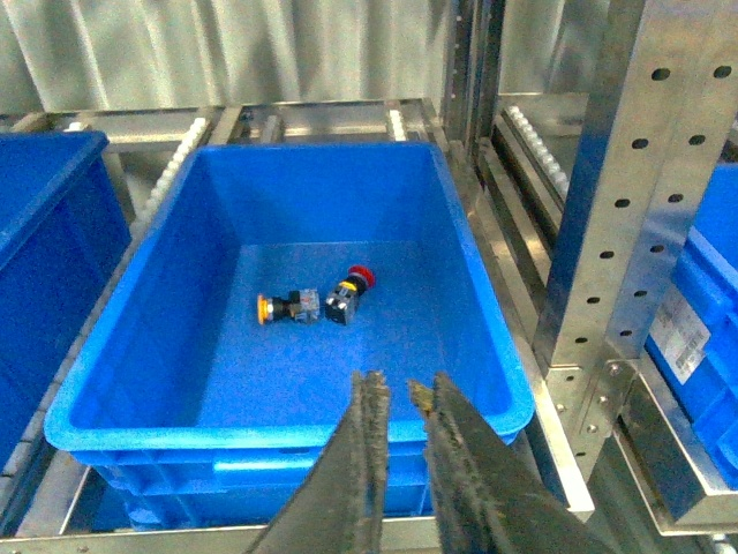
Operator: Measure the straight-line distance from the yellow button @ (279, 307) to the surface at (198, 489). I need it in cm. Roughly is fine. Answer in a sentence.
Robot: Measured point to point, the yellow button @ (279, 307) and the surface at (198, 489) are 28 cm apart.
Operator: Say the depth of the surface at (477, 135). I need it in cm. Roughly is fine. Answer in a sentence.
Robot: The camera sees the surface at (477, 135) at a depth of 100 cm.
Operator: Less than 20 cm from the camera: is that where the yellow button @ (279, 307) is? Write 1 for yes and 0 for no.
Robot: 0
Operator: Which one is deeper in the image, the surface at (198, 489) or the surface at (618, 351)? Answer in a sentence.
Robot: Depth comparison of the surface at (618, 351) and the surface at (198, 489): the farther is the surface at (618, 351).
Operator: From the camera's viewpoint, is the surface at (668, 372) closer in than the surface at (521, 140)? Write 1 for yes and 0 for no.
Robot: 1
